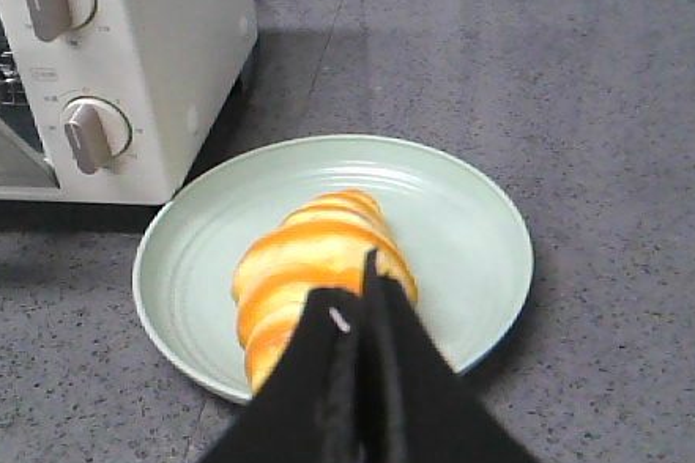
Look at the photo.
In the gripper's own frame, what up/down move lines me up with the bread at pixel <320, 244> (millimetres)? Move the gripper 91 mm down.
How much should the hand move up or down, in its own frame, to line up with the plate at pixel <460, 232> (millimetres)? Move 126 mm down.
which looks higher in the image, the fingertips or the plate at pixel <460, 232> The plate at pixel <460, 232> is higher in the image.
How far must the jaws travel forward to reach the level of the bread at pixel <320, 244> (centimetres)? Estimated 20 cm.
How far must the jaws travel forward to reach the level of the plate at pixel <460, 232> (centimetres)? Estimated 27 cm.
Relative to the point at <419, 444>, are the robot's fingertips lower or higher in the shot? In the shot, the robot's fingertips appear higher than the point at <419, 444>.
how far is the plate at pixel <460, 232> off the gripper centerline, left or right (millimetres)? 59 mm right or so.
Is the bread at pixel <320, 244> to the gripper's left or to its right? I'd say left.
